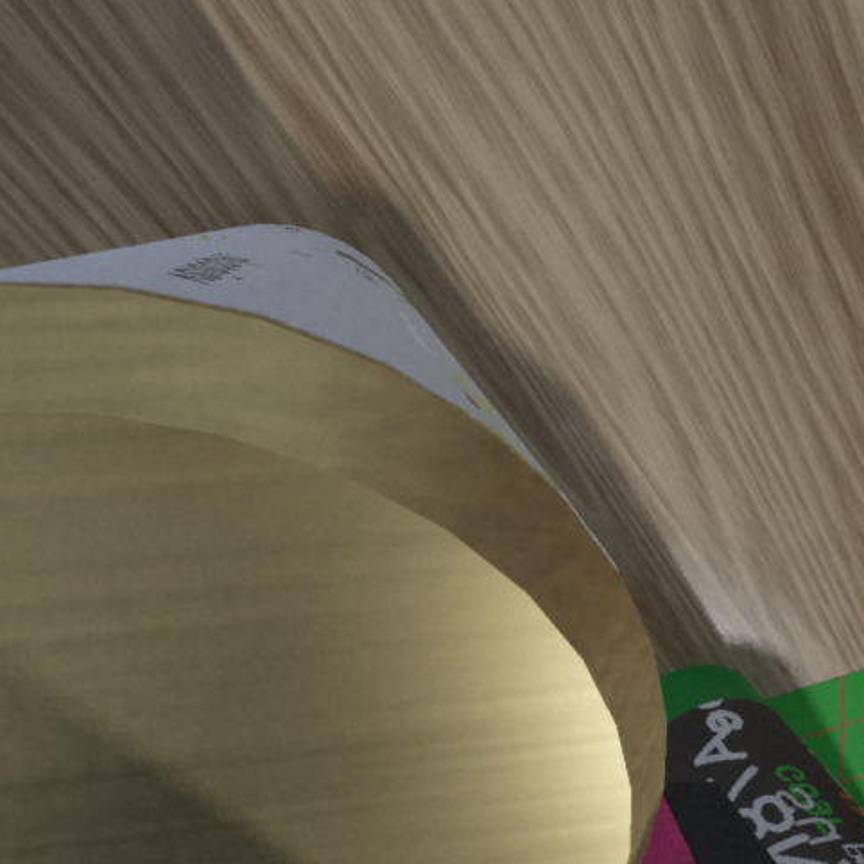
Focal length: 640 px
[request] Gripper vs the can in the camera picture: move up or move down to point straight at it?
[A] down
[B] up
[reply] [B]
[request] Gripper vs the spot at column 400, row 214 in the camera picture: move up or move down to point straight at it?
[A] down
[B] up
[reply] [B]
[request] Gripper vs the spot at column 151, row 194 in the camera picture: move up or move down to point straight at it?
[A] up
[B] down
[reply] [A]
[request] How far sideways must you move the gripper to be aligned with the bottle?
[A] left by 3 inches
[B] right by 3 inches
[reply] [B]
